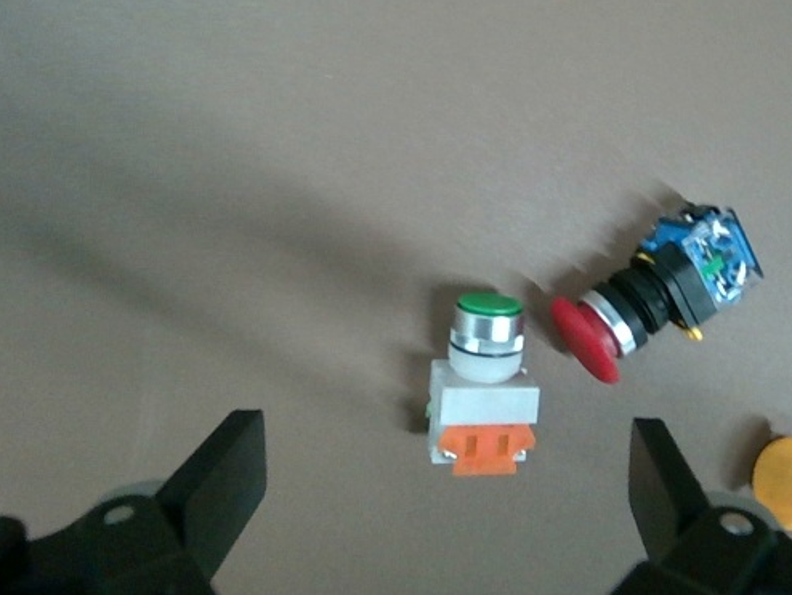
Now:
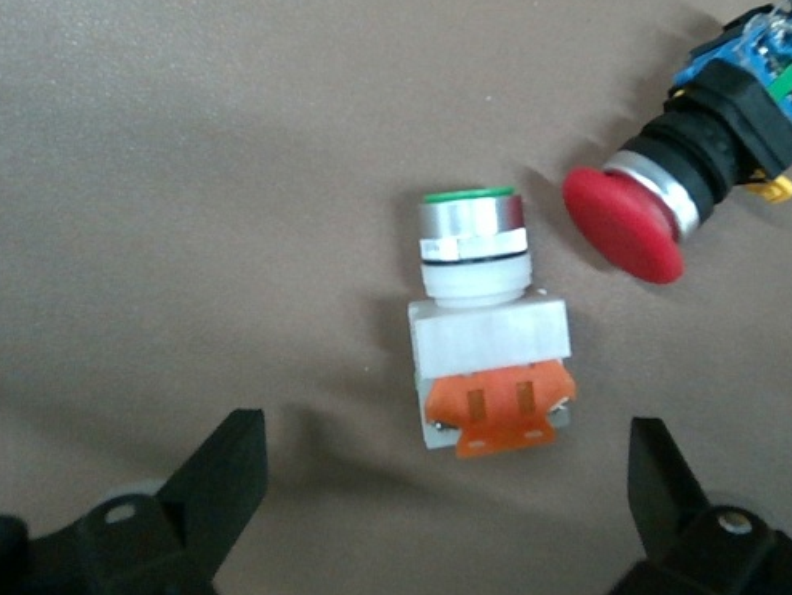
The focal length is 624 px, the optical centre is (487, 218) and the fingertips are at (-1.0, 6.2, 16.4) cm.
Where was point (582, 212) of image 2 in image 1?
[561, 327]
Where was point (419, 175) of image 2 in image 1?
[451, 275]
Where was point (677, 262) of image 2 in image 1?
[616, 374]
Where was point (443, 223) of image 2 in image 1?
[471, 328]
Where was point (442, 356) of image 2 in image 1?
[456, 412]
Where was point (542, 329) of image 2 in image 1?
[522, 404]
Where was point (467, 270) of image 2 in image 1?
[481, 360]
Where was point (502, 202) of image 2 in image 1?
[513, 321]
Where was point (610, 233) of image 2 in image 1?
[576, 347]
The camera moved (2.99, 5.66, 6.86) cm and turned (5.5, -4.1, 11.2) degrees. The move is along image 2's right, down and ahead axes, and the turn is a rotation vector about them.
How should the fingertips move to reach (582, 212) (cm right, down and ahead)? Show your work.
In image 1: (561, 327)
Lens distortion: small
With the camera's turn undone = (561, 327) rotated by (-5.5, 4.1, -11.2) degrees = (635, 370)
Shift in y = 370 - 212 = 158 px
Pixels from centre = 370 - 218 = 152 px
Depth = (focal length × move down - pixels from centre × move ahead) / shift = (624 × 5.66 - 152 × 6.86) / 158 = (3531.84 - 1042.72) / 158 = 2489.12 / 158 = 15.8 cm
Right of the camera = (x - centre x) × depth / focal length = (582 - 487) × 15.8 / 624 = 2.4 cm
Down from the camera = (y - centre y) × depth / focal length = (212 - 218) × 15.8 / 624 = -0.2 cm
Offset = (right, down, depth) - fingertips = (2.4, -0.2, 15.8) - (-1.0, 6.2, 16.4) = (3.4, -6.4, -0.6) cm
Would closing now pinch that exact spot? no
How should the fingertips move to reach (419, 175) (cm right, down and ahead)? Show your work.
In image 1: (451, 275)
Lens distortion: small
With the camera's turn undone = (451, 275) rotated by (-5.5, 4.1, -11.2) degrees = (513, 337)
Shift in y = 337 - 175 = 162 px
Pixels from centre = 337 - 218 = 119 px
Depth = (focal length × move down - pixels from centre × move ahead) / shift = (624 × 5.66 - 119 × 6.86) / 162 = (3531.84 - 816.34) / 162 = 2715.5 / 162 = 16.8 cm
Right of the camera = (x - centre x) × depth / focal length = (419 - 487) × 16.8 / 624 = -1.8 cm
Down from the camera = (y - centre y) × depth / focal length = (175 - 218) × 16.8 / 624 = -1.2 cm
Offset = (right, down, depth) - fingertips = (-1.8, -1.2, 16.8) - (-1.0, 6.2, 16.4) = (-0.8, -7.4, 0.4) cm
Would closing now pinch that exact spot? no
